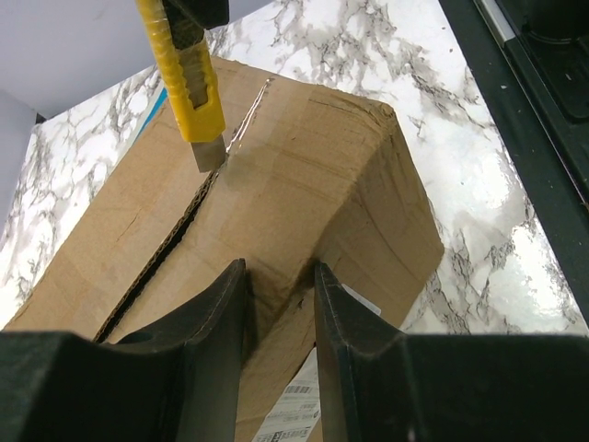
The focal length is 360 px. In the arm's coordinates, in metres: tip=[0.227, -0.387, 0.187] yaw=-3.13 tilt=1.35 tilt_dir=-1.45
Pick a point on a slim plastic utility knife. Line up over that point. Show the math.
Slim plastic utility knife: at (177, 23)
Where the gripper would land: (377, 332)
Error right in the image ≈ -0.008 m
Error up in the image ≈ 0.072 m
Image right, in the arm's axes = (cos(yaw), sin(yaw)) = (cos(-3.13), sin(-3.13)) = (-1.000, -0.012)
Image up, in the arm's axes = (-sin(yaw), cos(yaw)) = (0.012, -1.000)
Move = error right × image right + error up × image up = -0.008 × (-1.000, -0.012) + 0.072 × (0.012, -1.000) = (0.009, -0.072) m
Target = tip + move = (0.227, -0.387) + (0.009, -0.072) = (0.236, -0.459) m
Length of the move = √(0.009² + (-0.072)²) = 0.073 m
Lined up before moving (within 0.02 m)? 0.073 ≥ 0.02, so no
